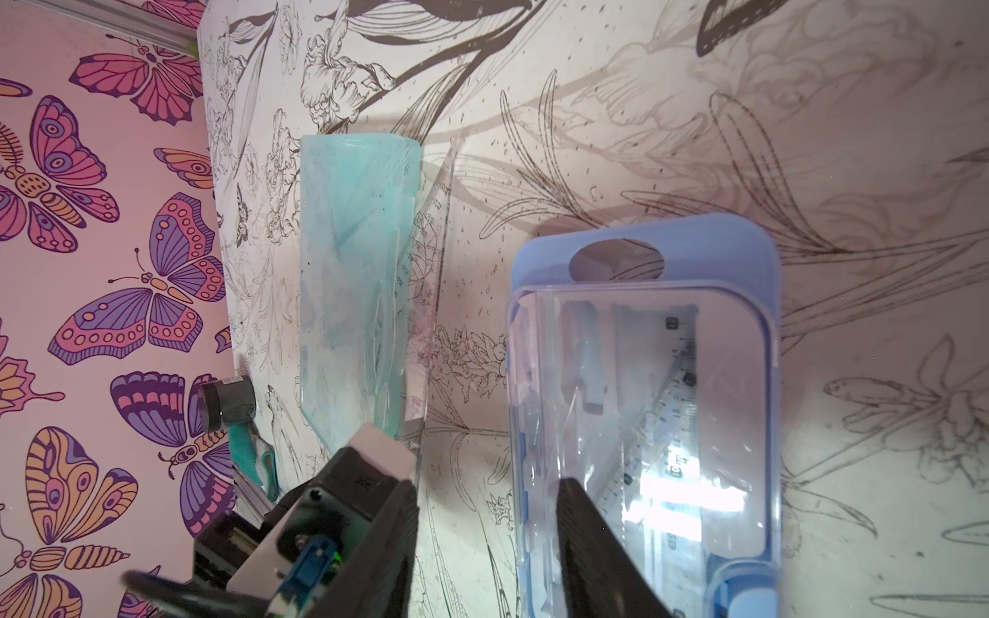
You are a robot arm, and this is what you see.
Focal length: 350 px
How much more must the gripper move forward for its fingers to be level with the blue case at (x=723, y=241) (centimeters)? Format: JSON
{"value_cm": 4.9}
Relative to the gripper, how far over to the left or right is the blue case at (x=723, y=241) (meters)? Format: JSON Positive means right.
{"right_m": 0.078}
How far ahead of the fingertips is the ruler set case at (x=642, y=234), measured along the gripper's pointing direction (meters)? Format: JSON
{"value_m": 0.067}
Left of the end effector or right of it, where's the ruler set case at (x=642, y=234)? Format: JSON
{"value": "right"}
